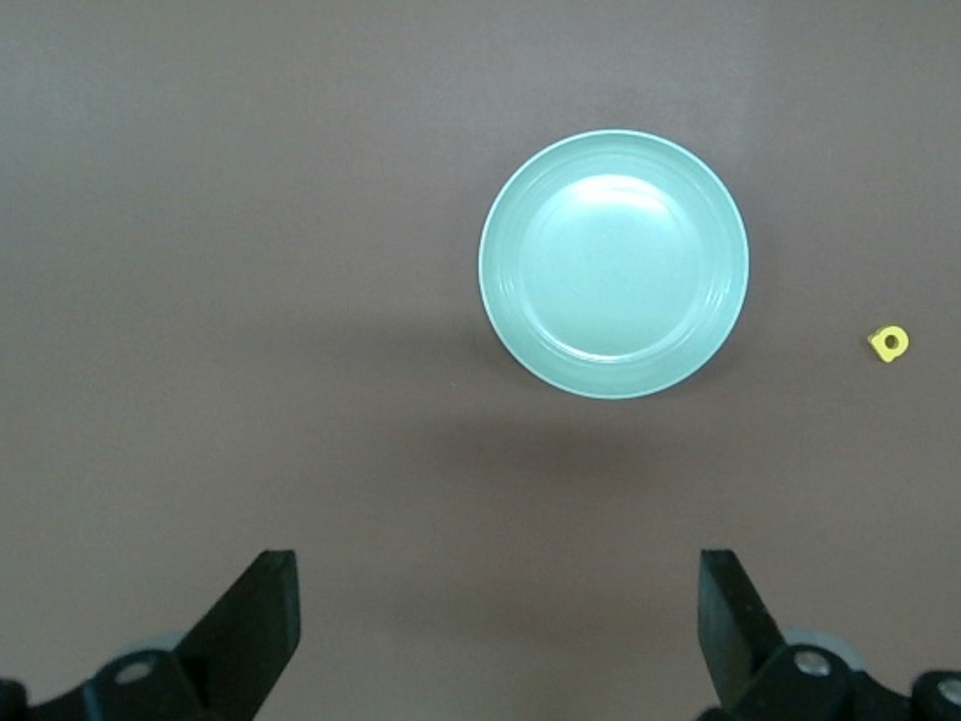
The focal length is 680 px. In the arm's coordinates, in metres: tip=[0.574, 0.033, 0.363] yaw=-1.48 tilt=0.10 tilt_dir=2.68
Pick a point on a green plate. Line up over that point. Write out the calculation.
Green plate: at (614, 246)
Spot straight below the gripper: (554, 308)
Offset right in the image ≈ 0.045 m
Offset up in the image ≈ 0.046 m
Image right, in the arm's axes = (cos(yaw), sin(yaw)) = (cos(-1.48), sin(-1.48)) = (0.091, -0.996)
Image up, in the arm's axes = (-sin(yaw), cos(yaw)) = (0.996, 0.091)
Move = offset right * image right + offset up * image up = 0.045 * (0.091, -0.996) + 0.046 * (0.996, 0.091) = (0.050, -0.041) m
New position = tip + move = (0.574, 0.033) + (0.050, -0.041) = (0.624, -0.008) m
Length of the move = sqrt(0.050^2 + (-0.041)^2) = 0.065 m
Lined up before the move (within 0.02 m)? 0.065 >= 0.02, so no
